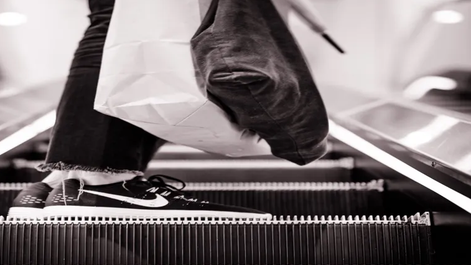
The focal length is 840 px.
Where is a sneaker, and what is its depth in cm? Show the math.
Pixel: (137, 201)
Edges: (49, 196), (271, 216)
Size in the image = √((271 − 49)² + (216 − 196)²) = 223 px
True size ≈ 27.5 cm
Depth = focal length × true size ÷ size in the image = 840 × 27.5 ÷ 223 = 103.6 cm
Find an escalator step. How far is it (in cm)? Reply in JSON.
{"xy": [184, 239], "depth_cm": 100.7}
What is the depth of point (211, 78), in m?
0.921
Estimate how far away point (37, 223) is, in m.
1.007
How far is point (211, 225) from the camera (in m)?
1.010
